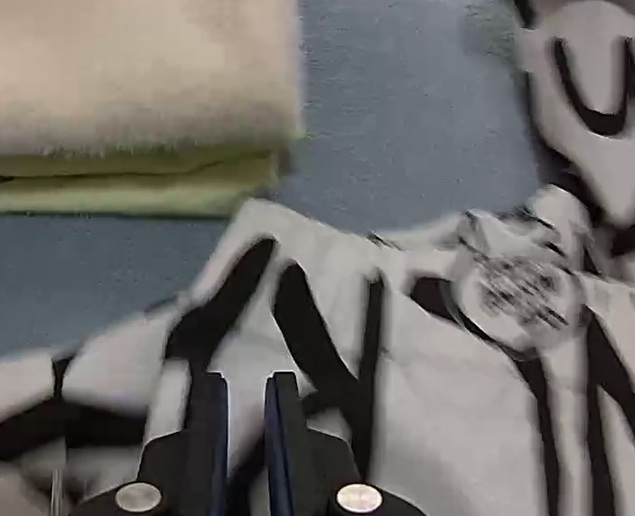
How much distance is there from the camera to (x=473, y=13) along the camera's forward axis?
11.11 inches

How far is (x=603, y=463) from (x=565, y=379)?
0.088ft

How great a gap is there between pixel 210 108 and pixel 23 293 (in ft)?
0.247

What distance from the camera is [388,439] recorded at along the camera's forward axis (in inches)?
4.76

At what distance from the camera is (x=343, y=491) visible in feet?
0.259

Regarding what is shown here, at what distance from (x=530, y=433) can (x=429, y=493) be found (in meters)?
0.033

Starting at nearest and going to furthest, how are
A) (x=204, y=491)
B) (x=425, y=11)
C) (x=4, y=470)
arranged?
1. (x=204, y=491)
2. (x=4, y=470)
3. (x=425, y=11)

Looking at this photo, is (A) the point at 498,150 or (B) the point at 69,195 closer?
(B) the point at 69,195

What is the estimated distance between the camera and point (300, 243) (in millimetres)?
149

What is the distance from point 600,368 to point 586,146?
9.0cm

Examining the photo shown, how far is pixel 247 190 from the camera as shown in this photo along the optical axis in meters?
0.164

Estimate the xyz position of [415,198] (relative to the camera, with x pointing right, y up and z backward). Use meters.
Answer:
(0.033, 0.020, -0.186)

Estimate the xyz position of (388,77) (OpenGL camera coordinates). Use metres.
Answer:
(0.032, 0.078, -0.232)

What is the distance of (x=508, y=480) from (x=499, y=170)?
0.122m

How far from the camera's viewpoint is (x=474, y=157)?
0.207m

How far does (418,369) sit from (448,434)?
0.018 m

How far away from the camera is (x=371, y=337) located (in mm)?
137

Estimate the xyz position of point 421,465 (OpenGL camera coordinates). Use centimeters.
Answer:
(2.5, -4.7, -11.9)

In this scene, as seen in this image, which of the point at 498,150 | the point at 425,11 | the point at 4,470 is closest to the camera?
the point at 4,470

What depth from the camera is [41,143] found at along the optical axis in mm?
137

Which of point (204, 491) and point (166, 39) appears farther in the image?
point (166, 39)

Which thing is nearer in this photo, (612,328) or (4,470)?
(4,470)

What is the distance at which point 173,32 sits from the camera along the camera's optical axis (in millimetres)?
148
